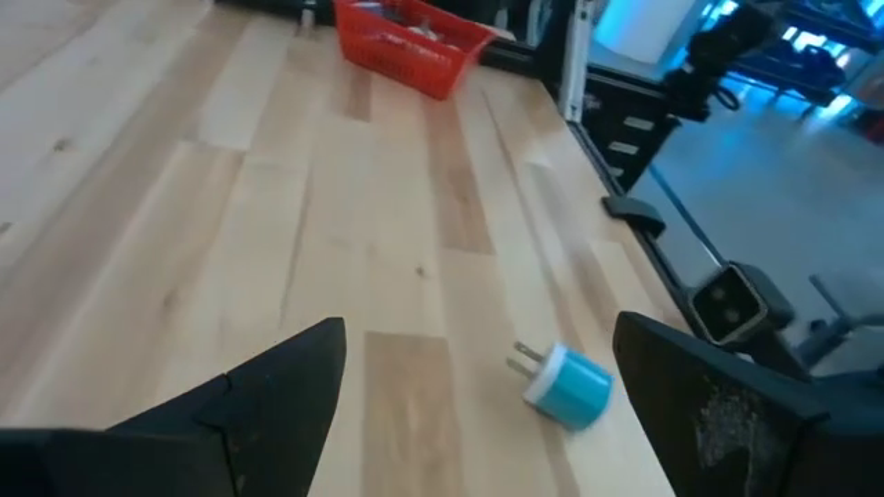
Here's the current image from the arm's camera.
The lateral shift required before the jaws line up with the red basket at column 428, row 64 is 3 centimetres to the left.
In the gripper's camera frame, the direction toward the red basket is up.
The fingertips would draw even with the red basket after a forward move of 39 centimetres.
